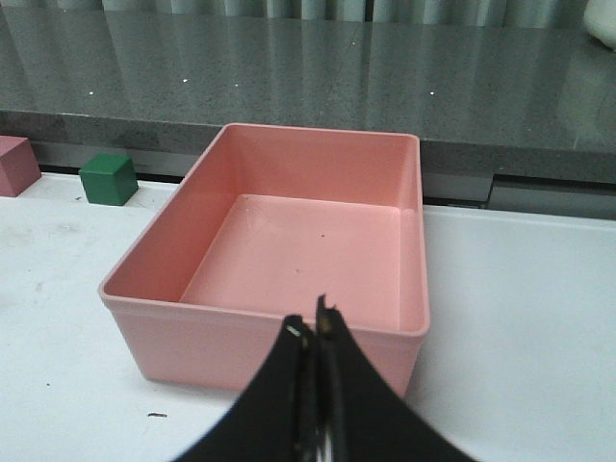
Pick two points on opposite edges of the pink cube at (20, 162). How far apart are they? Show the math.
Physical size ~ 7.4 cm
Edge pixels: (20, 138), (20, 192)
Apparent size = 192 - 138 = 54 px
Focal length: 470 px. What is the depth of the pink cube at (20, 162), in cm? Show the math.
Distance = focal length * physical size / apparent size = 470 * 7.4 / 54 = 64.4 cm
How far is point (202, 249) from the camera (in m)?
0.526
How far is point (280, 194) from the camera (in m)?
0.634
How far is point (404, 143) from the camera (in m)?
0.563
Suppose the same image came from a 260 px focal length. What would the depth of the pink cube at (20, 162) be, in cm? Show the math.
Distance = focal length * physical size / apparent size = 260 * 7.4 / 54 = 35.6 cm
